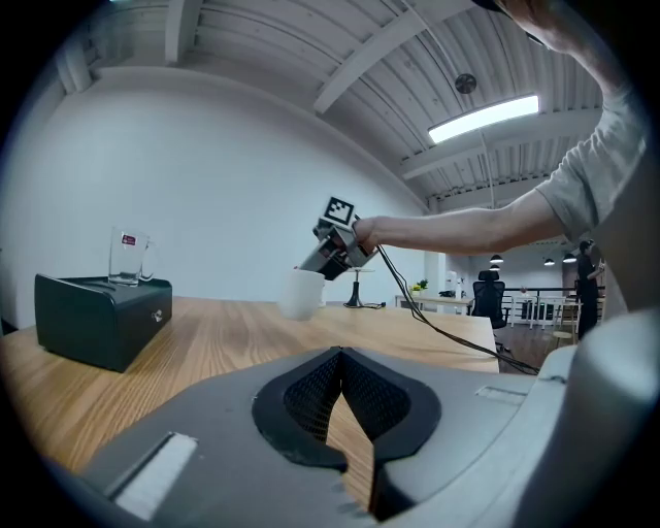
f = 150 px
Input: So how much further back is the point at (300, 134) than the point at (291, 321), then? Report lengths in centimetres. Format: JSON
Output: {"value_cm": 91}
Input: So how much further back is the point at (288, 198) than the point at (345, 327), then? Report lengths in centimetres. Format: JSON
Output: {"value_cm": 87}
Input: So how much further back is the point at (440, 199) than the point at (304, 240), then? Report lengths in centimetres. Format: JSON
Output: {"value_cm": 169}
